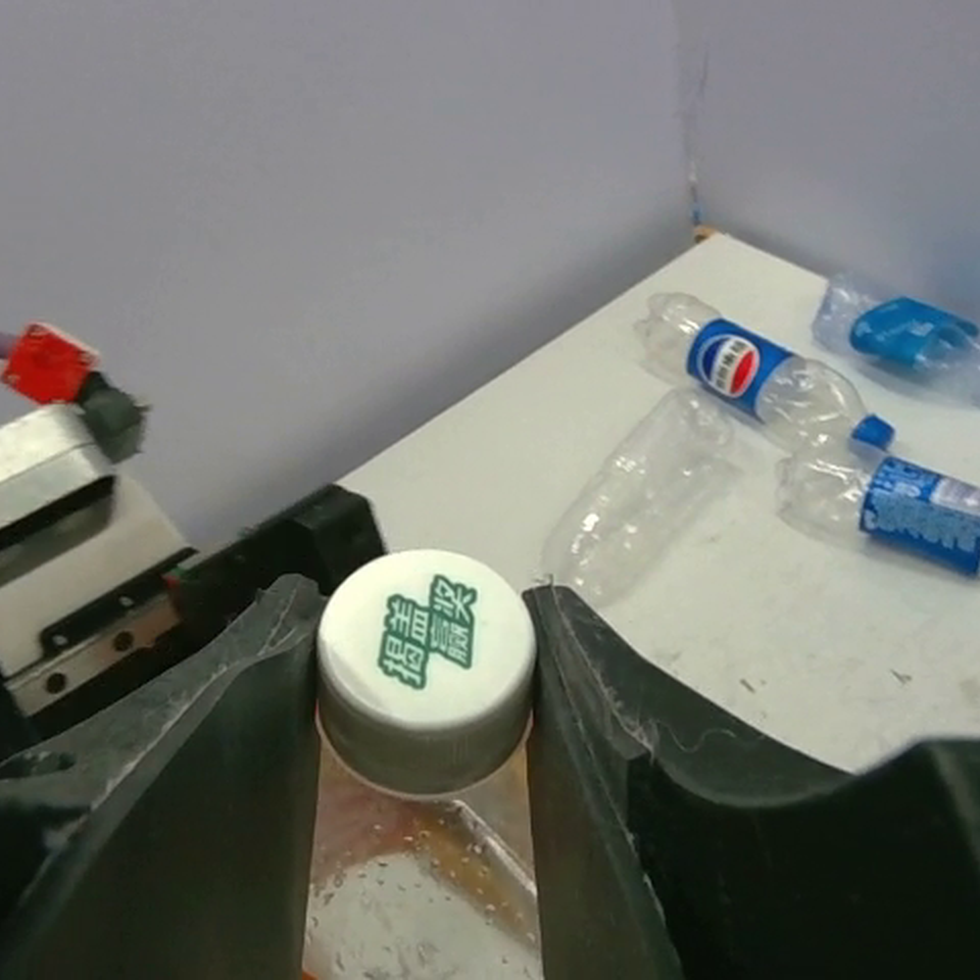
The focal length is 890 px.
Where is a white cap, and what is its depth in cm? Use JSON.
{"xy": [427, 623], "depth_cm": 11.8}
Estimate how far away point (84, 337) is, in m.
0.669
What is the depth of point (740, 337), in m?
0.709
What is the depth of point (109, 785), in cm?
6.5
